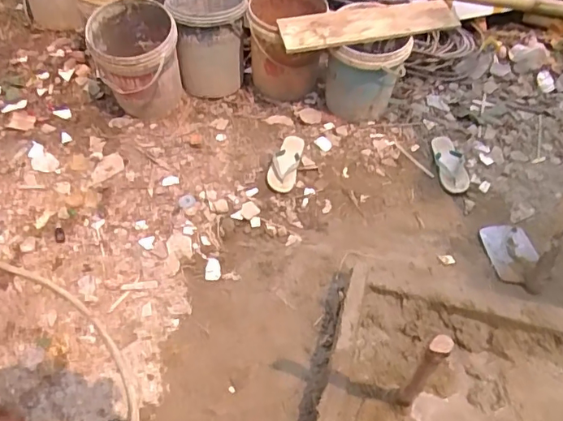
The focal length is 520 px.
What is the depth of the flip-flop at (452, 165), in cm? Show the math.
Endpoints: (442, 136), (458, 194)
Physical size ≈ 22.4 cm
Size in the image = √((458 − 442)² + (194 − 136)²) = 60 px
Depth = focal length × physical size ÷ size in the image = 520 × 22.4 ÷ 60 = 194.1 cm
